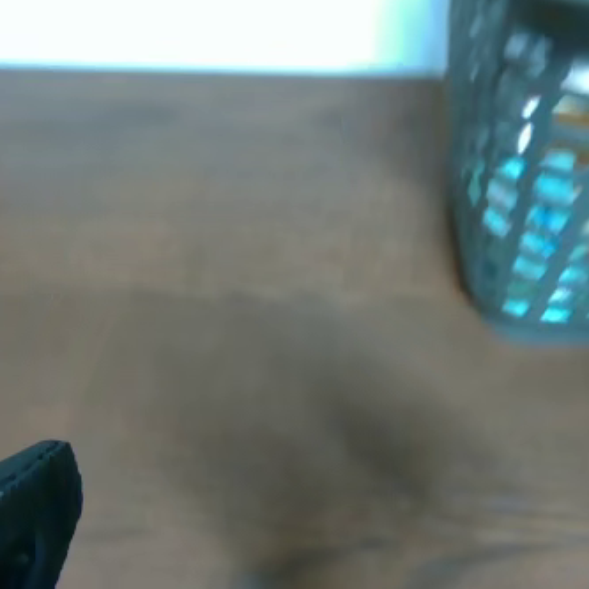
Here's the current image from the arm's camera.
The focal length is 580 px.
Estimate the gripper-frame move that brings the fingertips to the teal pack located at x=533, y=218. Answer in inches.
4.1 in right / 1.8 in down / 9.3 in forward
